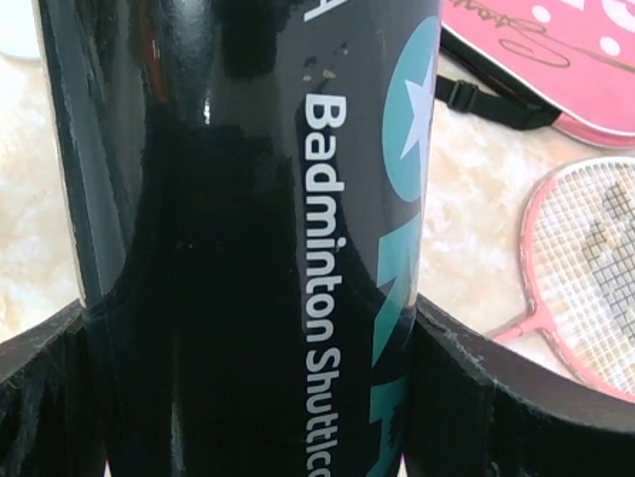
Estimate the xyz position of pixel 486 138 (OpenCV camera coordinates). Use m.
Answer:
(0.137, -0.081, 0.463)

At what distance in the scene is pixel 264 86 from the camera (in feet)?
0.236

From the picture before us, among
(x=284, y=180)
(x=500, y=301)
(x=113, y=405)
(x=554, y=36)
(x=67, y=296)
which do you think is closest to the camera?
(x=284, y=180)

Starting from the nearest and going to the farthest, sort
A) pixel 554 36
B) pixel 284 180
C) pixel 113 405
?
pixel 284 180 → pixel 113 405 → pixel 554 36

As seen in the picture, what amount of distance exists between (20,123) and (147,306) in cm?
29.9

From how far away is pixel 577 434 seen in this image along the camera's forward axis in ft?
0.211

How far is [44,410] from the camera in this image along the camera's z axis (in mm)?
89

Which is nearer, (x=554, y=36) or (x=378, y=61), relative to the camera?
(x=378, y=61)

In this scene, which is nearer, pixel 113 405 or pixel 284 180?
pixel 284 180

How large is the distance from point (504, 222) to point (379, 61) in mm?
392

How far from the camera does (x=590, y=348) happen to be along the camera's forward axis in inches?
17.15

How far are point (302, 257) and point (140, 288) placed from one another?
2.6 cm

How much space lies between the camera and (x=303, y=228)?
3.20 inches

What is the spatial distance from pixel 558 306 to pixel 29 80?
40.7cm

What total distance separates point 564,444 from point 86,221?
0.073 m

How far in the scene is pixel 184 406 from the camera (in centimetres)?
9.1

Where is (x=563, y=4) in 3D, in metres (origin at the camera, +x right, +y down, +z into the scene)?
(0.227, -0.216, 0.524)

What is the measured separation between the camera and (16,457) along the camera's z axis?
0.258ft

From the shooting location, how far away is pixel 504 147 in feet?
1.537

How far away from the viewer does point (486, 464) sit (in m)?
0.088

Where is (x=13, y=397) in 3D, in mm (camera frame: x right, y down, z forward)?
(-44, 23, 77)

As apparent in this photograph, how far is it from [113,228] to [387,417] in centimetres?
6.2

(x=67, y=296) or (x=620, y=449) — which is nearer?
(x=620, y=449)
